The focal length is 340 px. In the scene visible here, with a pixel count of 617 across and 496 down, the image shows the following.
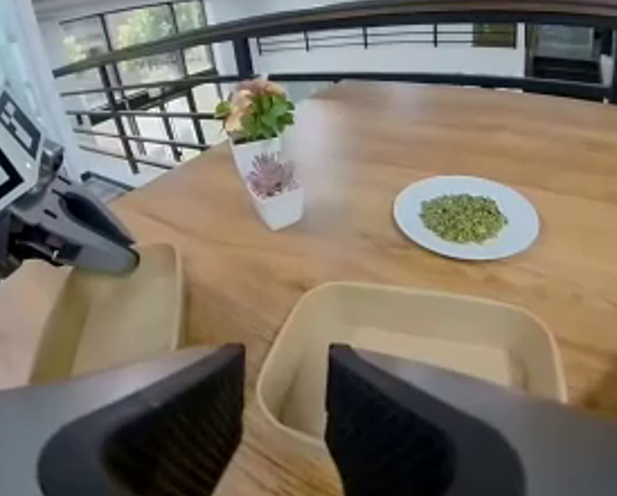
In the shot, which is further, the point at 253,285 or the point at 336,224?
the point at 336,224

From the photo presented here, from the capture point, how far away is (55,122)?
7.356 feet

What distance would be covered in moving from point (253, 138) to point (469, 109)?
471mm

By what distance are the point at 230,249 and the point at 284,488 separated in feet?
0.790

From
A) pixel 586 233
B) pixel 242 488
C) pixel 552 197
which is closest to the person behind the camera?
pixel 242 488

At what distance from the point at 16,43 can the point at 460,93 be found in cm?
315.9

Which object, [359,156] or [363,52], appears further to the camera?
[363,52]

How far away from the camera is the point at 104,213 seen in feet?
1.006

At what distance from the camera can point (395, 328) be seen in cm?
25.4

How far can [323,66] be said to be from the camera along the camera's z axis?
6.305 m

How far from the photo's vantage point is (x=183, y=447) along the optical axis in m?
0.079

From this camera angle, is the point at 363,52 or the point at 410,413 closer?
the point at 410,413

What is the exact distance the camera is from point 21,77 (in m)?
2.101

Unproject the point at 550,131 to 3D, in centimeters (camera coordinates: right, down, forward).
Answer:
(43.0, -18.6, 50.3)

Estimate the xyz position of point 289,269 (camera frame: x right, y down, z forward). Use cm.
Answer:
(-1.9, 2.1, 33.6)

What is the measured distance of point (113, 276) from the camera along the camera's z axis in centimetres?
31.9

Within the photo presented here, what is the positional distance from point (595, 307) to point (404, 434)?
276 mm

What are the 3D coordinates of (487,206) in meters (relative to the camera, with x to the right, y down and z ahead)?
(0.201, -0.041, 0.356)

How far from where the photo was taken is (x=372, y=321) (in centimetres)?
25.7

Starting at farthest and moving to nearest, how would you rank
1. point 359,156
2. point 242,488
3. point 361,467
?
1. point 359,156
2. point 242,488
3. point 361,467

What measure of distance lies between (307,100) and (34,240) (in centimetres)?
70.6

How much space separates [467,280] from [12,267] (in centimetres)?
40.5

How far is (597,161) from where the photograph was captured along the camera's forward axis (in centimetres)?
41.0
